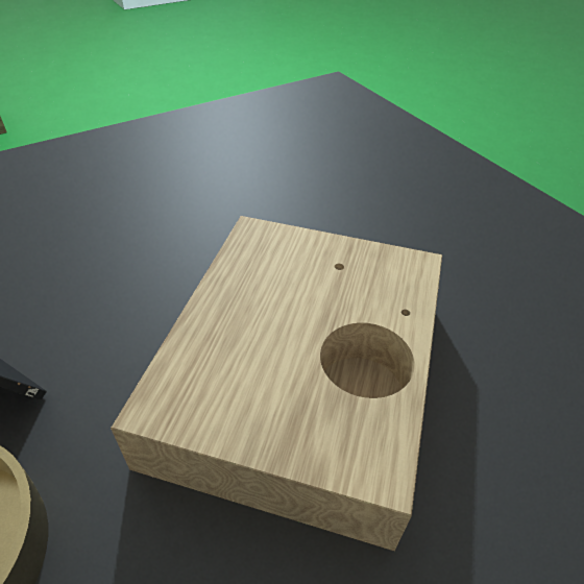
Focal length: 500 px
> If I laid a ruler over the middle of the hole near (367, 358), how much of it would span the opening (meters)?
0.052 m
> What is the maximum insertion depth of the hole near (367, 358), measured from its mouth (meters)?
0.034 m
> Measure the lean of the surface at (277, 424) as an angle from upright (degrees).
90 degrees
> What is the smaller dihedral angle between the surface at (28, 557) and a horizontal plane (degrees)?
89 degrees
